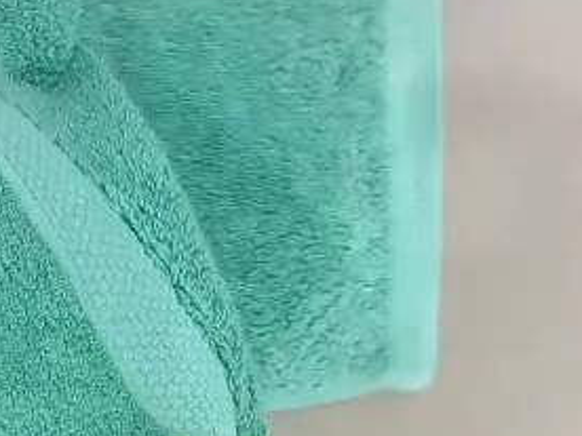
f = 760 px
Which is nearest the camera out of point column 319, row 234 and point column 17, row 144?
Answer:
Point column 17, row 144.
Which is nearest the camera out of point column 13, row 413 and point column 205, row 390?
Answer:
Point column 205, row 390.
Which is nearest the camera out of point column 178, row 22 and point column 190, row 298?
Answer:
Point column 190, row 298.
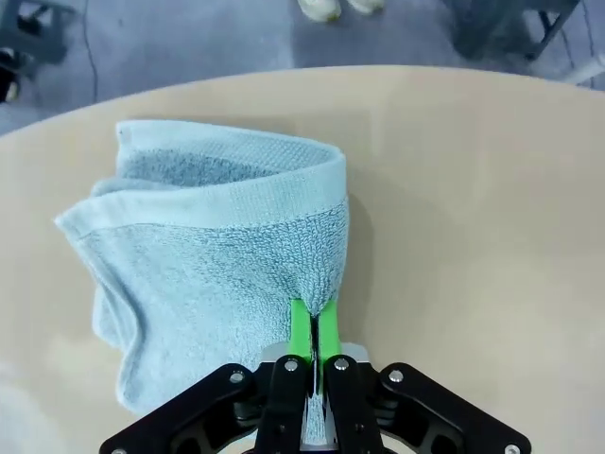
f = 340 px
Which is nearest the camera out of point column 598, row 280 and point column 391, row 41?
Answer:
Point column 598, row 280.
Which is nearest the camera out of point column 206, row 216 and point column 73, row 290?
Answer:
Point column 206, row 216.
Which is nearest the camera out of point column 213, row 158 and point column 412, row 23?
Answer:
Point column 213, row 158.
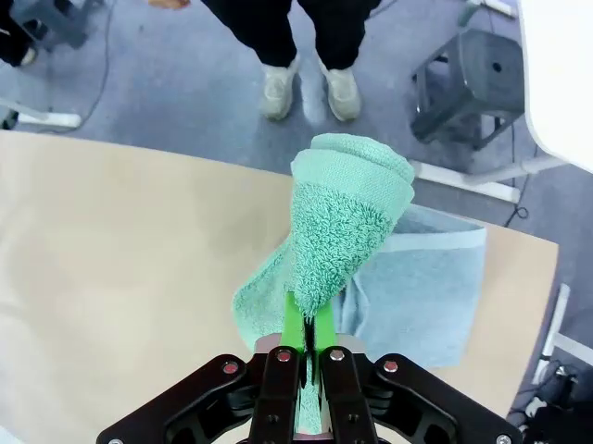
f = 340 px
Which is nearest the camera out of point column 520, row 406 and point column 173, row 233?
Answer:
Point column 173, row 233.
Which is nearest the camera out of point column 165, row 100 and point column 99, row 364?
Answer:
Point column 99, row 364.
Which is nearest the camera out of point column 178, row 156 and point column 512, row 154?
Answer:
Point column 178, row 156.
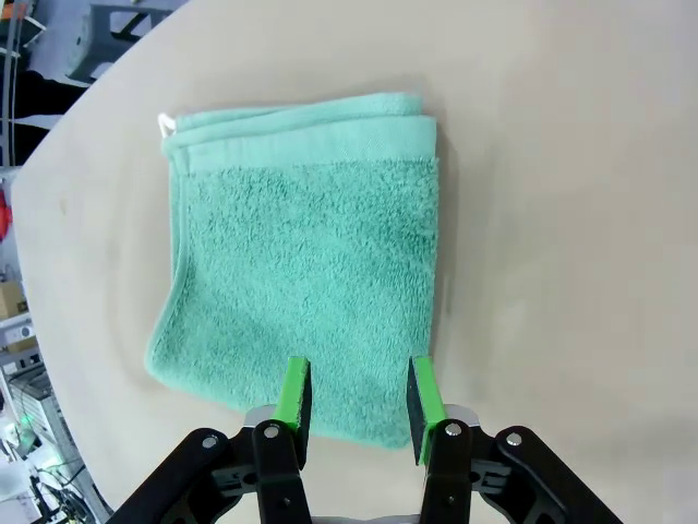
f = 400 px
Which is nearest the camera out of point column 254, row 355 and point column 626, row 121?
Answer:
Point column 626, row 121.
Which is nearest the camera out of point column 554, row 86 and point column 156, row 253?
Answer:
Point column 554, row 86.
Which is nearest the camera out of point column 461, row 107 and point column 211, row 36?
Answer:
Point column 461, row 107.
